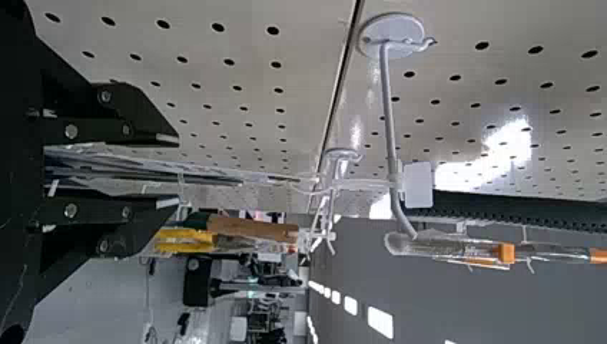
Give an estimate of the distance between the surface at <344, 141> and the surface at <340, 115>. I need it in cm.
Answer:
4.9 centimetres
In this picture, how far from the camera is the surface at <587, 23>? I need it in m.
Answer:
0.148 metres
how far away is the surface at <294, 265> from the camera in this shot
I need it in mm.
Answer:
4061 millimetres
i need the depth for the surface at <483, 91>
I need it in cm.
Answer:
20.3 centimetres
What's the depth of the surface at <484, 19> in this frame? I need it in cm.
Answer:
14.8 centimetres
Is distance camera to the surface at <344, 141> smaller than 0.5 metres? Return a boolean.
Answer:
true
